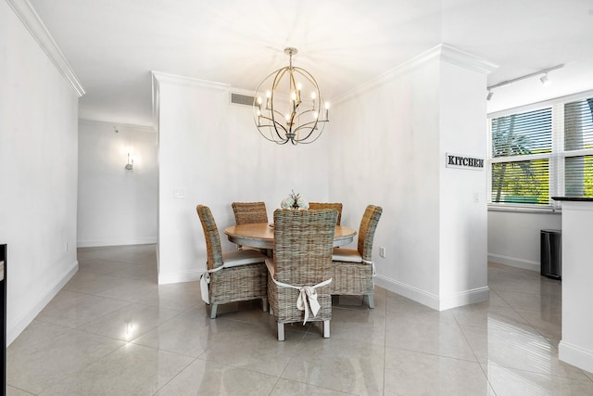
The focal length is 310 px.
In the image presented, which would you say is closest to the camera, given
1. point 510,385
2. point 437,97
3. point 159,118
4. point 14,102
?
point 510,385

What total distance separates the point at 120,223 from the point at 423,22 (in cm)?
645

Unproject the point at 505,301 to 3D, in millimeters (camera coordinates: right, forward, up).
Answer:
(2171, 3195, -1078)

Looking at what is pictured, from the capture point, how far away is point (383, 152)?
3721mm

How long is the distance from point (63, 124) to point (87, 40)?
1.25 m

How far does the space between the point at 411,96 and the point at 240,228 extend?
7.58 feet

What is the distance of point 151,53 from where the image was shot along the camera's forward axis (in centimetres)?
314

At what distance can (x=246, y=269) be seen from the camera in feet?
9.07

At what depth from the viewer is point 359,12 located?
94.7 inches

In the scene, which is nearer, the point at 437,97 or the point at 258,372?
the point at 258,372

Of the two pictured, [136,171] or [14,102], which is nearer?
[14,102]

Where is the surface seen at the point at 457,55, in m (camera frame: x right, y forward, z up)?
(1.58, 3.03, 1.41)

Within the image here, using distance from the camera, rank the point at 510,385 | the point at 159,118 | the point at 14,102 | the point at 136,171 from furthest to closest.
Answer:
the point at 136,171 > the point at 159,118 > the point at 14,102 > the point at 510,385

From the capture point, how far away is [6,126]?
2232 millimetres

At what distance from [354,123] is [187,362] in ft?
11.2

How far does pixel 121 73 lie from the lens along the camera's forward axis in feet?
12.2

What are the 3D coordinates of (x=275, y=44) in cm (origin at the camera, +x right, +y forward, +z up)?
(-20, 291, 145)

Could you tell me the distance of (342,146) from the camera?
4.52m

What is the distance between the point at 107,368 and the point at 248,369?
2.91ft

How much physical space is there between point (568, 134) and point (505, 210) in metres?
1.32

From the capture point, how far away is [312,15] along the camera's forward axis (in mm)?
2432

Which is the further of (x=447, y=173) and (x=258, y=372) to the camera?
(x=447, y=173)

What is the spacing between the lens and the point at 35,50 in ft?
8.95
